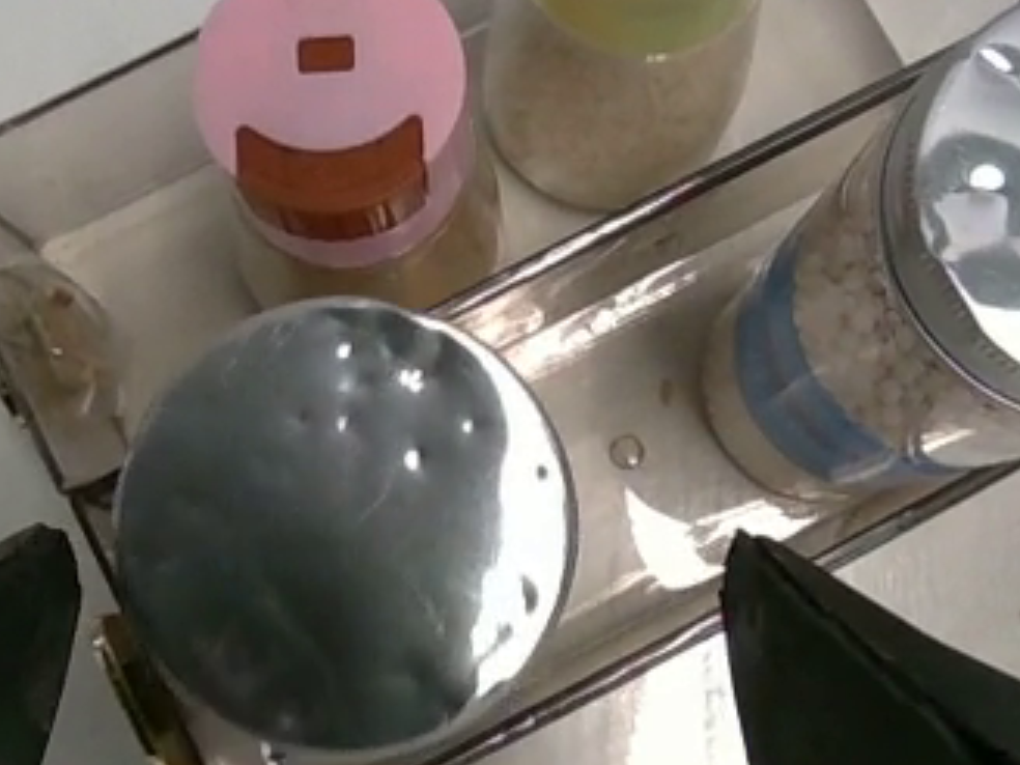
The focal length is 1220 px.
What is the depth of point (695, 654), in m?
0.297
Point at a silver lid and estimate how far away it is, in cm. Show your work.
Pixel: (346, 517)
Opposite edges: (224, 718), (466, 337)
Apparent size = √((466 - 224)² + (718 - 337)²) = 451 px
True size ≈ 5.5 cm
Distance from the camera = focal length × true size / apparent size = 1220 × 5.5 / 451 = 14.9 cm
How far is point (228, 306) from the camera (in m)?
0.308
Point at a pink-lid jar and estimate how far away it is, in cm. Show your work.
Pixel: (334, 66)
Opposite edges: (221, 165), (465, 104)
Apparent size = √((465 - 221)² + (165 - 104)²) = 252 px
True size ≈ 4.2 cm
Distance from the camera = focal length × true size / apparent size = 1220 × 4.2 / 252 = 20.3 cm
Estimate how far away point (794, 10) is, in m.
0.316
